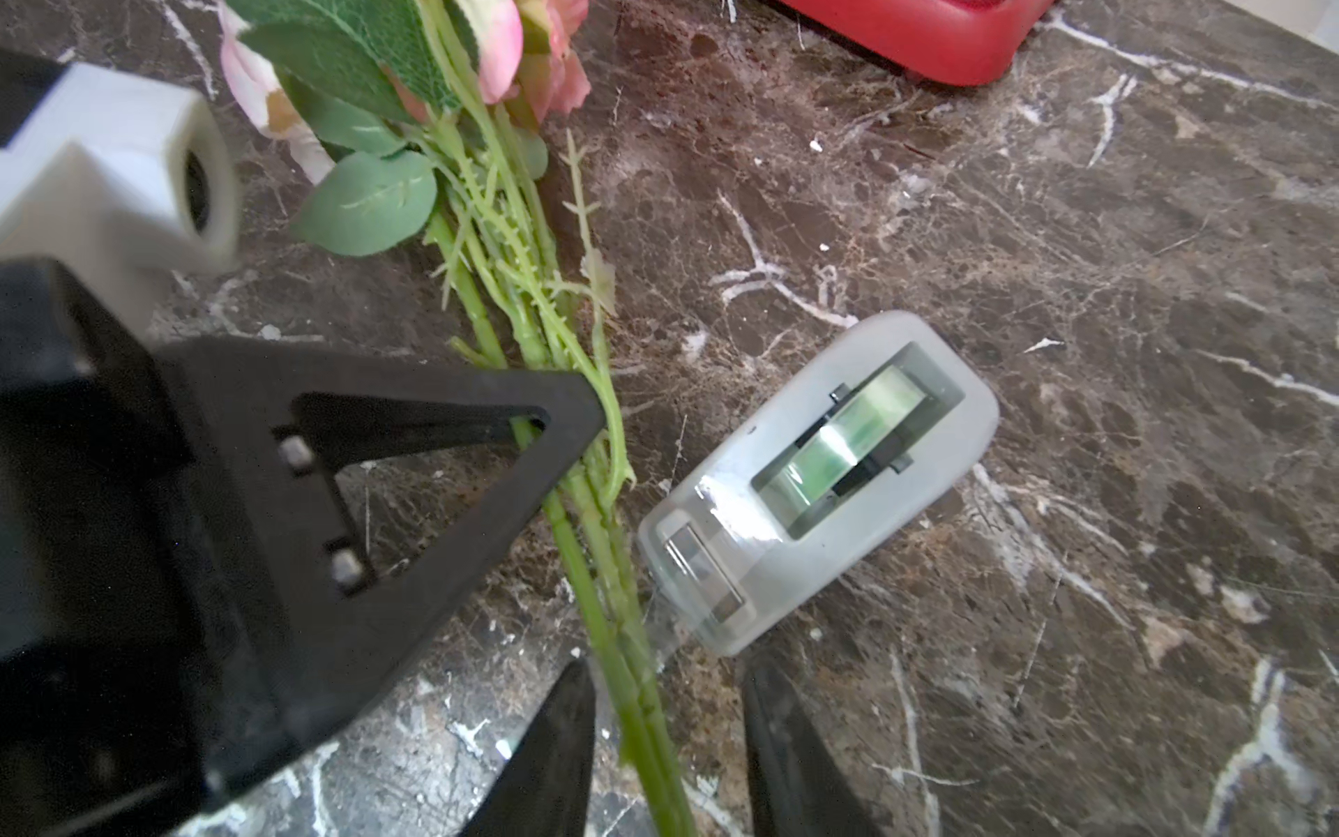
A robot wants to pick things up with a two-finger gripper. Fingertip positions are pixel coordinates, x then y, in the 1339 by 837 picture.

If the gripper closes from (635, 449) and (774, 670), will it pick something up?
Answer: No

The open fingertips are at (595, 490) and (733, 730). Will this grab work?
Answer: No

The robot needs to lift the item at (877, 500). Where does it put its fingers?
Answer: [[736, 386], [893, 582]]

